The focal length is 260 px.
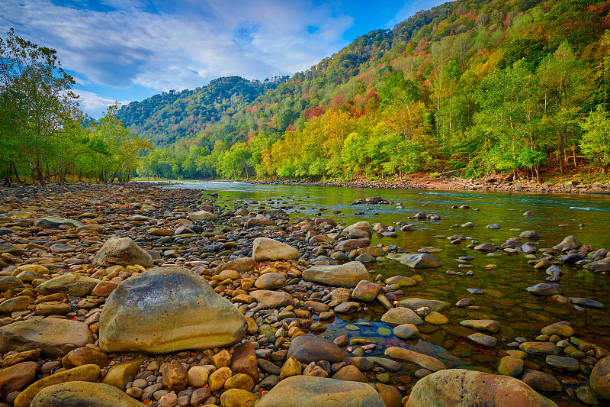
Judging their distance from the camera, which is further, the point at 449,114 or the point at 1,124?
the point at 449,114

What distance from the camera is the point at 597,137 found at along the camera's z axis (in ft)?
69.7

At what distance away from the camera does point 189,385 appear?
2271 millimetres

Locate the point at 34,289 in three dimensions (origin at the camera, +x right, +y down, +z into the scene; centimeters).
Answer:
(-359, 113, 346)

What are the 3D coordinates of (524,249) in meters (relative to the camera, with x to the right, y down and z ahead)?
(5.33, 1.11, 6.31)

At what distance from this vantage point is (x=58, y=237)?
6.58 m

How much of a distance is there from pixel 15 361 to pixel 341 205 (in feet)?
50.5

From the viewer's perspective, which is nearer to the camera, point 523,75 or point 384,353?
point 384,353

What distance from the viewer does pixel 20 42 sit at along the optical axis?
2377cm

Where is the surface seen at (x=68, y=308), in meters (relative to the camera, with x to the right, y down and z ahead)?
(-2.86, 1.26, 3.15)

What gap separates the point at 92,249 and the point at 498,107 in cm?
3619

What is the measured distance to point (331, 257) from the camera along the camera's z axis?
6184 mm

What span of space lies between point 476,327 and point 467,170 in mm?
36898

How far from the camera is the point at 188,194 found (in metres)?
26.0

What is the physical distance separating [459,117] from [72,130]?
171 feet

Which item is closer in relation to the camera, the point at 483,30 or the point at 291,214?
the point at 291,214

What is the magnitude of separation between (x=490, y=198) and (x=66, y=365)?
73.1 ft

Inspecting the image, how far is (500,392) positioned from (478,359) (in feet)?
3.37

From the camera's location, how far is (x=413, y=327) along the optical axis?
3.26m

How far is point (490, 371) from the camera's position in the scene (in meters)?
2.57

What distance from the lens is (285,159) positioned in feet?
236

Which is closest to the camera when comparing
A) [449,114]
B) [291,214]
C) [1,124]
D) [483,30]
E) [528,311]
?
[528,311]

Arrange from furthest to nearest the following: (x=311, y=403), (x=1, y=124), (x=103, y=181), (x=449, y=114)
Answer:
1. (x=103, y=181)
2. (x=449, y=114)
3. (x=1, y=124)
4. (x=311, y=403)
